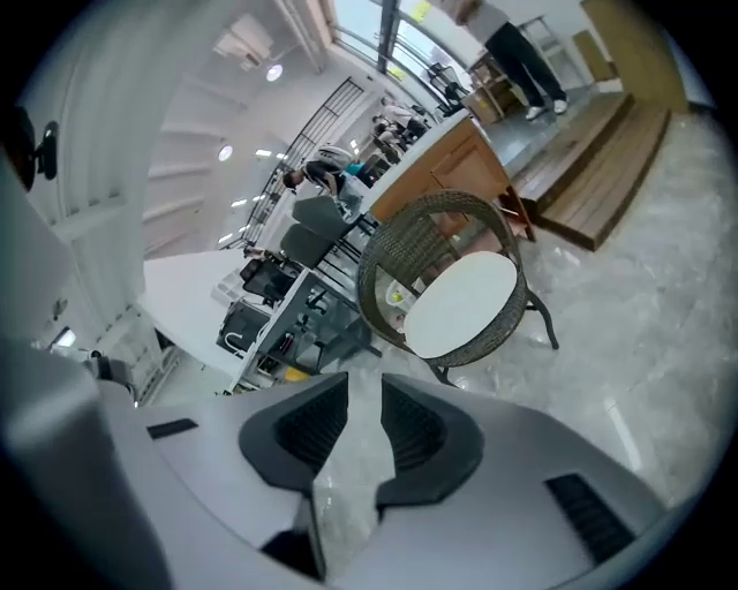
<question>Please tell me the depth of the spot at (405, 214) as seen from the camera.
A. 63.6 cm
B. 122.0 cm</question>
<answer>A</answer>
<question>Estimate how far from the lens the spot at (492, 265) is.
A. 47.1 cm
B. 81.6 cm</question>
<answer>A</answer>
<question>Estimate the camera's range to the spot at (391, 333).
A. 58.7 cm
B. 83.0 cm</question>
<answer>A</answer>
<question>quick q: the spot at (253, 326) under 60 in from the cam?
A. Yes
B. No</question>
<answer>B</answer>
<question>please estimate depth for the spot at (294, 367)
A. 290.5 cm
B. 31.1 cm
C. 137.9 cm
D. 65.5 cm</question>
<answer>C</answer>
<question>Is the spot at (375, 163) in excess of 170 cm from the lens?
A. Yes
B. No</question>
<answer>A</answer>
